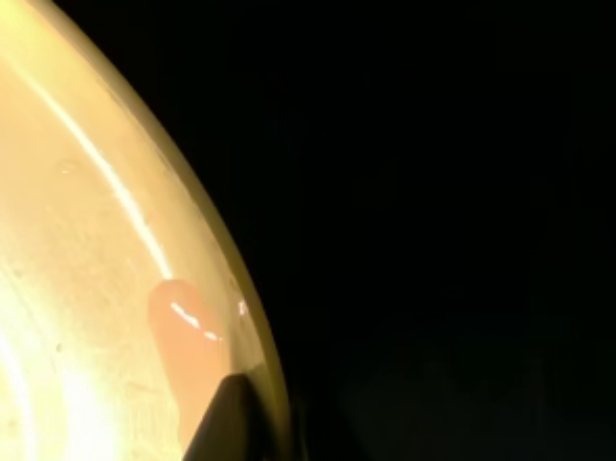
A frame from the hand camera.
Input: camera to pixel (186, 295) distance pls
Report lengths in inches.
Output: approximately 3.7 inches
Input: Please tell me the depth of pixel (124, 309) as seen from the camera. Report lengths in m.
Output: approximately 0.098 metres
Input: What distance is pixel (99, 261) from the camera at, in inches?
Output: approximately 3.8 inches
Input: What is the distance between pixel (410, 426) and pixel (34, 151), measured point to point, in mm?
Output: approximately 69 millimetres
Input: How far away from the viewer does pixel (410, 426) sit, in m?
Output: approximately 0.108 metres
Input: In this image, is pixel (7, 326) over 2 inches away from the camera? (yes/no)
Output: yes
